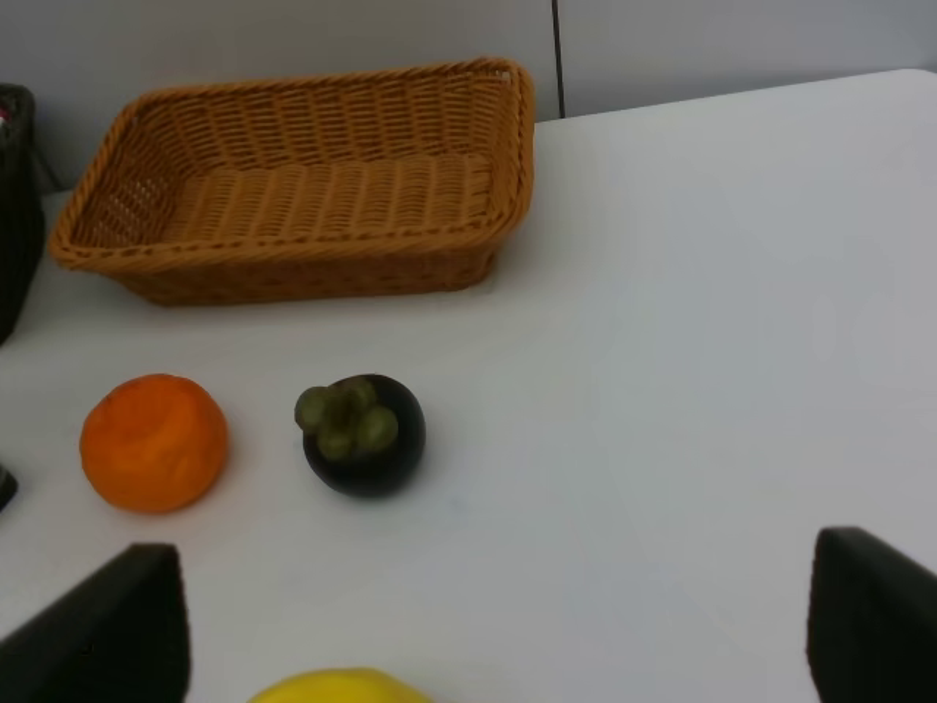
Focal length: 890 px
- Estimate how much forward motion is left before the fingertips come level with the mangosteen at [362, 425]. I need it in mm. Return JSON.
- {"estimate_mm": 279}
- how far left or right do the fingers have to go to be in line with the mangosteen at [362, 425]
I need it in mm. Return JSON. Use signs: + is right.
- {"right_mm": -46}
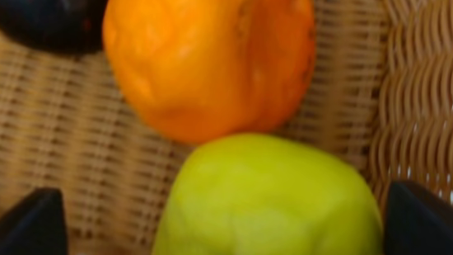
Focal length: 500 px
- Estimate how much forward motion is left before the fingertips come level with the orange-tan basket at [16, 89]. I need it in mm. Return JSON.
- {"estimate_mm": 109}
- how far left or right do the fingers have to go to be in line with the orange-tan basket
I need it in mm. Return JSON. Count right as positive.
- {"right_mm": -85}
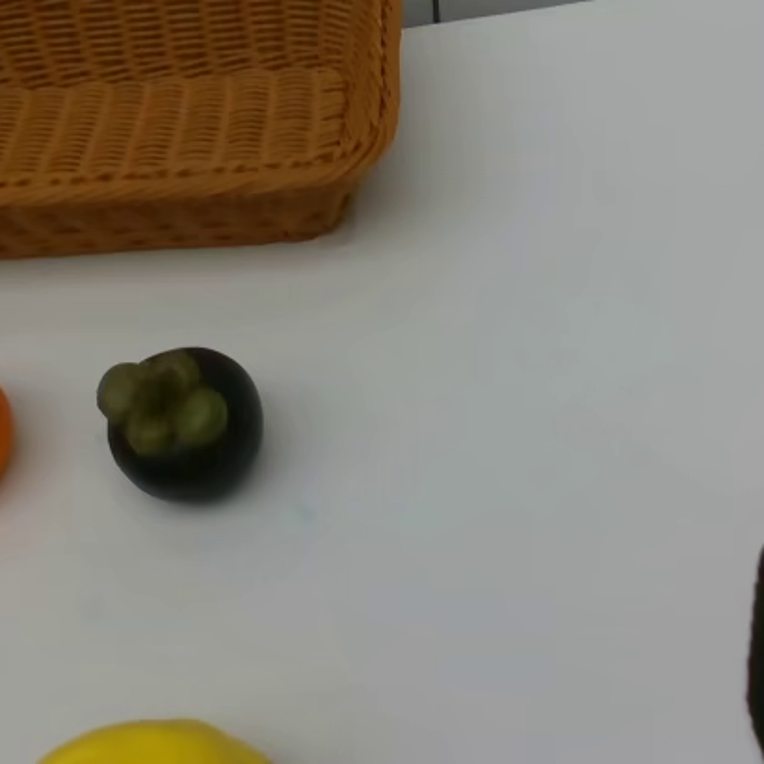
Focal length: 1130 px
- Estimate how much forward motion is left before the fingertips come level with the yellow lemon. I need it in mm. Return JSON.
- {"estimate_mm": 172}
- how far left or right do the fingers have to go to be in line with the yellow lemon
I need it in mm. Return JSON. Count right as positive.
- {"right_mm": -59}
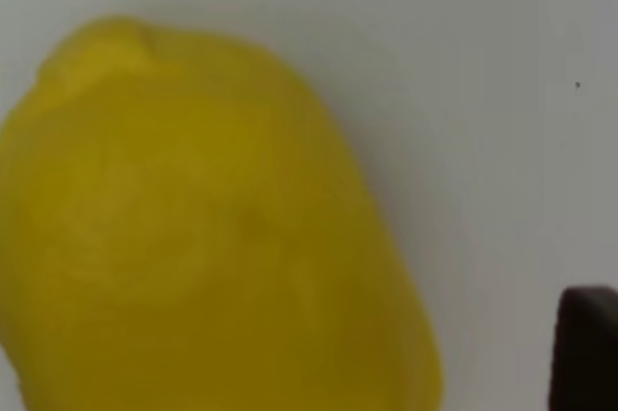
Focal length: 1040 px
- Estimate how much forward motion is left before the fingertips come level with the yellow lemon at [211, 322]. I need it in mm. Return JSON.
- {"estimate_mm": 17}
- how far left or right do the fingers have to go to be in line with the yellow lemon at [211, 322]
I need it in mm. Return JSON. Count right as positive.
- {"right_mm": 5}
